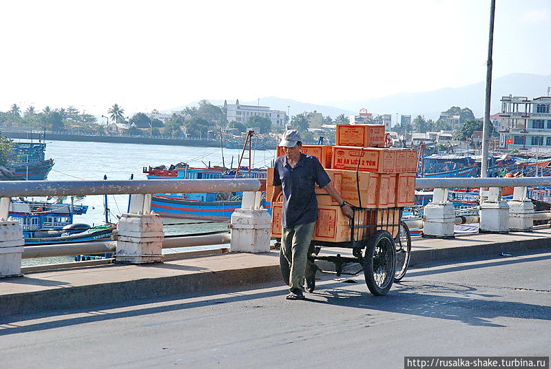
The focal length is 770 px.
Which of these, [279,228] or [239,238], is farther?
[239,238]

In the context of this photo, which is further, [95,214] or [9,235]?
[95,214]

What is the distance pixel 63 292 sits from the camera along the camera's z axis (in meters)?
7.59

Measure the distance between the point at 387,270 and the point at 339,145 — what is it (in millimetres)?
1592

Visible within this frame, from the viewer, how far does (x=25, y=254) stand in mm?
8461

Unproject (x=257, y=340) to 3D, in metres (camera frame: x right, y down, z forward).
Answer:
(-0.15, 1.33, 6.59)

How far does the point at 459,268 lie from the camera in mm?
11328

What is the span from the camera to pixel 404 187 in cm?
934

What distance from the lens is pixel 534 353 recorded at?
20.6 feet

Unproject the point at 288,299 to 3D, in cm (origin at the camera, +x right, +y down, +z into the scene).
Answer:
(15, 127, 849)

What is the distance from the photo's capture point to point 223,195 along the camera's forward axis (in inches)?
2517

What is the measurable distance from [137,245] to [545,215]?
994 cm

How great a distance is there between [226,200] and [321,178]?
54.2 metres

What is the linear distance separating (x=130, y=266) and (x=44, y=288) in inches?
65.3

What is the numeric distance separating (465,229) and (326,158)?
25.4 metres

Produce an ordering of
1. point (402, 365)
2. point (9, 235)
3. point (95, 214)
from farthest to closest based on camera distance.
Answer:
1. point (95, 214)
2. point (9, 235)
3. point (402, 365)

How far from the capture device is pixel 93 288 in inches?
308

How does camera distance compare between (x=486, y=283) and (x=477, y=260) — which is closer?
(x=486, y=283)

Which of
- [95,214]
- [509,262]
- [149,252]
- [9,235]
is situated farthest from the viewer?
[95,214]

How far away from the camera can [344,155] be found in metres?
8.94

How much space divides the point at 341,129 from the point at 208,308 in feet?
9.02

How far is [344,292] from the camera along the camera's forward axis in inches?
360

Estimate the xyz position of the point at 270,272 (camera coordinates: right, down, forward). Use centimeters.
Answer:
(-6, 109, 964)
